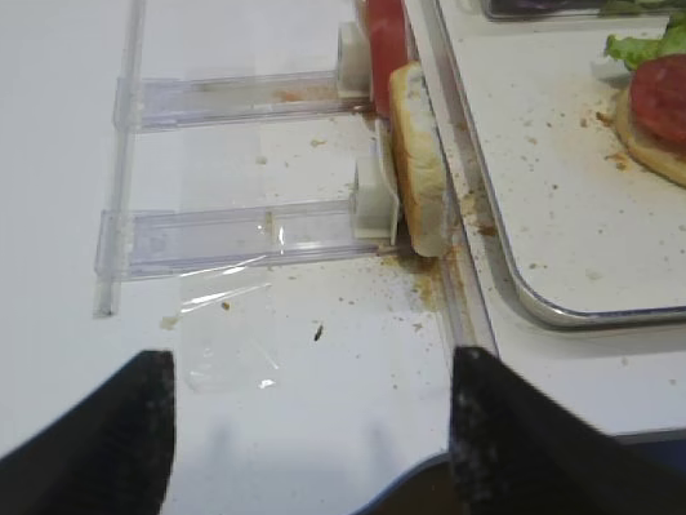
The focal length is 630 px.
Query: How should I move, left or right, to get my gripper in line with the tomato slice located at (383, 25)?
Result: Should be right.
Query: How should I move, left or right, to get my gripper in line with the tray located at (539, 305)?
Result: Should be right.
Query: From the gripper's perspective, how far above or below its aim is the tomato slice located at (383, 25)?
Result: Estimate: 5.7cm up.
Query: remaining gripper advance to the tray located at (539, 305)?
Result: 16.2cm more.
Query: how much further forward from the gripper tips to the tomato slice located at (383, 25)
Result: 23.7cm more.
